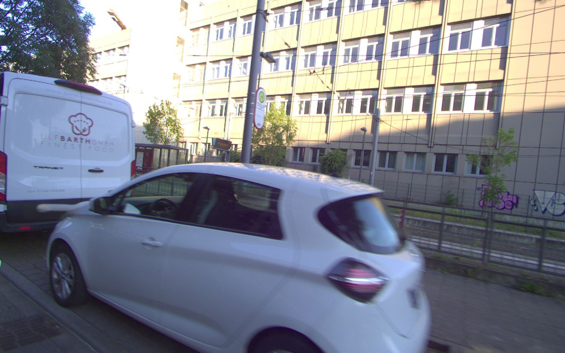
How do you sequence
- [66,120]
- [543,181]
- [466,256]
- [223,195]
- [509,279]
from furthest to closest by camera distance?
[543,181] > [466,256] > [509,279] > [66,120] > [223,195]

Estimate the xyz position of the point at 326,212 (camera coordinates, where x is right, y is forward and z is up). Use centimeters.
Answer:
(29, 195, -22)

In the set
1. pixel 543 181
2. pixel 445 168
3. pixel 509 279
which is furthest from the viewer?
pixel 445 168

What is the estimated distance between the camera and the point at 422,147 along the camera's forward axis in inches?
951

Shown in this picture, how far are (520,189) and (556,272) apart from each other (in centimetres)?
1978

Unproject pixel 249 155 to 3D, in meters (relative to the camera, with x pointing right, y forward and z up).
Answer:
(-0.93, 8.49, 0.59)

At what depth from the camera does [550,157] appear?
65.6 ft

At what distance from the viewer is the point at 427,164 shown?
939 inches

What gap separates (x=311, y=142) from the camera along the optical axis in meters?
29.4

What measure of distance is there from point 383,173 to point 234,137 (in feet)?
56.9

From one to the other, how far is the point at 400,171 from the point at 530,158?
27.7ft

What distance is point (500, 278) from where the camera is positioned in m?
4.98

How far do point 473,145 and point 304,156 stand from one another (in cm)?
1416

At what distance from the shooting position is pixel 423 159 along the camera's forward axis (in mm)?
24509

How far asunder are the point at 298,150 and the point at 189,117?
1716 centimetres

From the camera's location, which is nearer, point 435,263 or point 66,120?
point 66,120

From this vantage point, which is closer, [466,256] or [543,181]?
[466,256]

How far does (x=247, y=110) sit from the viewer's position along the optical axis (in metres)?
8.42

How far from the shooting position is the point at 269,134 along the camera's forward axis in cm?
2380

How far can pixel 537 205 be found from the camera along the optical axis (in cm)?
2014

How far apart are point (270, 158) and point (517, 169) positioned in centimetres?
1757

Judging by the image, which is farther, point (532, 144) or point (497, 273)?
point (532, 144)

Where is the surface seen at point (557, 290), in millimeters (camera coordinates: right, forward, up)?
(4282, 4625, -1707)
